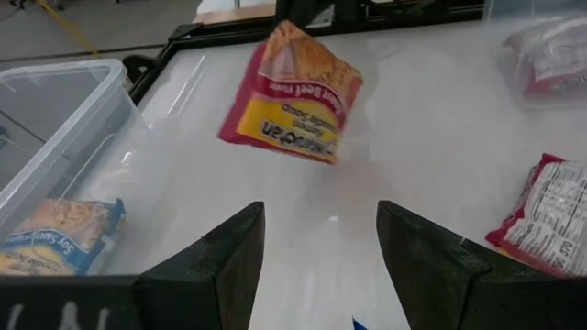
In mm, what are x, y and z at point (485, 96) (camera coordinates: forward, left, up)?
(375, -242, 91)

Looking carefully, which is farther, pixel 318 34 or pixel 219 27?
pixel 219 27

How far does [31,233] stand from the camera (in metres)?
0.317

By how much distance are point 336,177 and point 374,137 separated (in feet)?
0.252

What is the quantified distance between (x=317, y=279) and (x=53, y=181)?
0.234 metres

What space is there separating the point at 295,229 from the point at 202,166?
0.165 metres

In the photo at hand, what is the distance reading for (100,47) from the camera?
2917 mm

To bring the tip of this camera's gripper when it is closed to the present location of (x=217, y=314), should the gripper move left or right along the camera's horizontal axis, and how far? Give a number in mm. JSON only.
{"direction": "left", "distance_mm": 26}

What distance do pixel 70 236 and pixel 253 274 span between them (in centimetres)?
31.7

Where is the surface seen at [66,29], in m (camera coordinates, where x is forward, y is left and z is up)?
(3.398, 2.653, 1.602)

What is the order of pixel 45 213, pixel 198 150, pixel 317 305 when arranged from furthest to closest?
pixel 198 150 → pixel 45 213 → pixel 317 305

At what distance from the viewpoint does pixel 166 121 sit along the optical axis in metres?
0.476

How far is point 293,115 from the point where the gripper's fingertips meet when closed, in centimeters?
17.2

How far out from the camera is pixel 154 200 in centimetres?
37.1

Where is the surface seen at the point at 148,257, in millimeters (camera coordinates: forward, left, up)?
(320, 160, -96)

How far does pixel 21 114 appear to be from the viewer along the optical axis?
355 mm

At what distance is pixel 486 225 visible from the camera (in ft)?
0.892

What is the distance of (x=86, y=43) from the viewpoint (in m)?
3.026

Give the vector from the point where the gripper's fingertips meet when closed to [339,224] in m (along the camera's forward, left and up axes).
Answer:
(0.193, -0.035, -0.038)

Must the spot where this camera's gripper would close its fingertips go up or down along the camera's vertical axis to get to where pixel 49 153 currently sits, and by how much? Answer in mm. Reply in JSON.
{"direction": "up", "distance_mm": 30}

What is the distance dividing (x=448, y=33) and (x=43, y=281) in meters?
0.576

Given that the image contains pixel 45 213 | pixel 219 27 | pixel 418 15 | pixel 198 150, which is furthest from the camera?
pixel 219 27

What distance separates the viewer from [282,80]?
254 mm

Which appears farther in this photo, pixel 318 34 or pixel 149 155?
pixel 318 34

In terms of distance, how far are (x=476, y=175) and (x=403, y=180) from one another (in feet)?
0.242

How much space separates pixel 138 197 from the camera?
1.244ft

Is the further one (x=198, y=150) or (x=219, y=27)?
(x=219, y=27)
